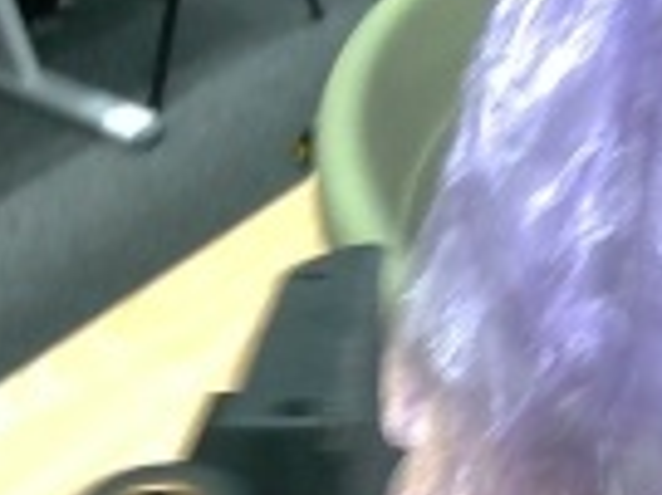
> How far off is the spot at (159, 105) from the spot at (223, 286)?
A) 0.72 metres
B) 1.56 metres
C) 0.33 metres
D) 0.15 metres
B
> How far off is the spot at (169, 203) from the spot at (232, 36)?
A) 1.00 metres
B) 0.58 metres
B
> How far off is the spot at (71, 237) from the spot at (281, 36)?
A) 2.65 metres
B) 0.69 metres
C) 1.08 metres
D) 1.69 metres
B
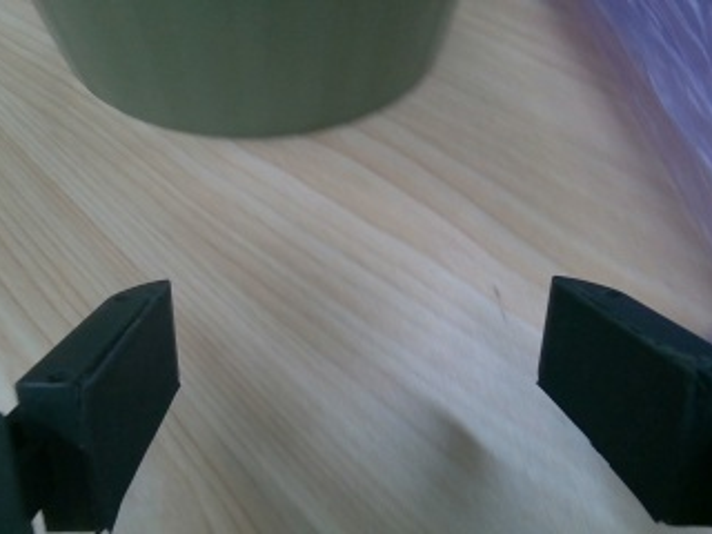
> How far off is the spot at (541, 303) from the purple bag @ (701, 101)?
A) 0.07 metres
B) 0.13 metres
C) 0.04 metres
B
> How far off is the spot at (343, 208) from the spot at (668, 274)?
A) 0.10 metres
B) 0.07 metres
A
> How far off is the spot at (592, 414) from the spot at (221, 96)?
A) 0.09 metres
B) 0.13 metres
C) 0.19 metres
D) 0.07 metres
B
